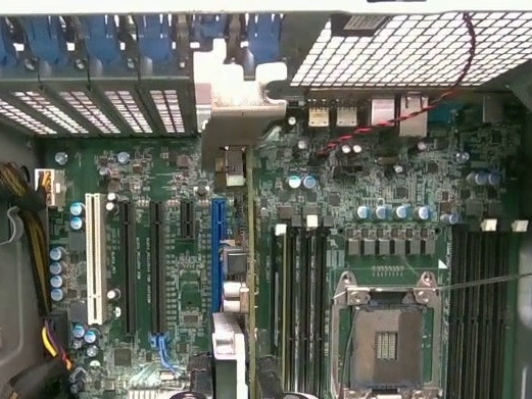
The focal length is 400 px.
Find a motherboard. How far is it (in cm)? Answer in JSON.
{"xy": [365, 233], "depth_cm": 27.2}
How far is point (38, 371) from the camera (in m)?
0.217
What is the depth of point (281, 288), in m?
0.267
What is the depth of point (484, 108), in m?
0.243
